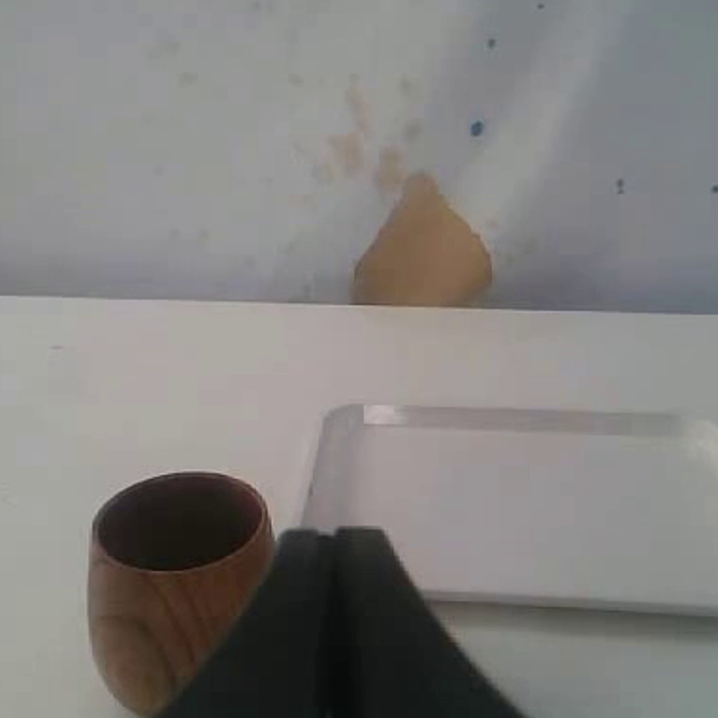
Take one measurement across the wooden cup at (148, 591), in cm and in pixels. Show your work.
Physical span ≈ 8.6 cm
Opposite edges: (97, 665), (230, 477)
Apparent span = sqrt((230 - 97)^2 + (665 - 477)^2) = 230 px
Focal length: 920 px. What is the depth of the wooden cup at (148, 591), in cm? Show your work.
Depth = focal length * physical span / apparent span = 920 * 8.6 / 230 = 34.4 cm
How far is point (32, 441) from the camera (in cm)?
55.2
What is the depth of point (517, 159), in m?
0.718
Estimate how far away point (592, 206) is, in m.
0.728
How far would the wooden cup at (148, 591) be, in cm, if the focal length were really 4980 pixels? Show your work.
Depth = focal length * physical span / apparent span = 4980 * 8.6 / 230 = 186.2 cm
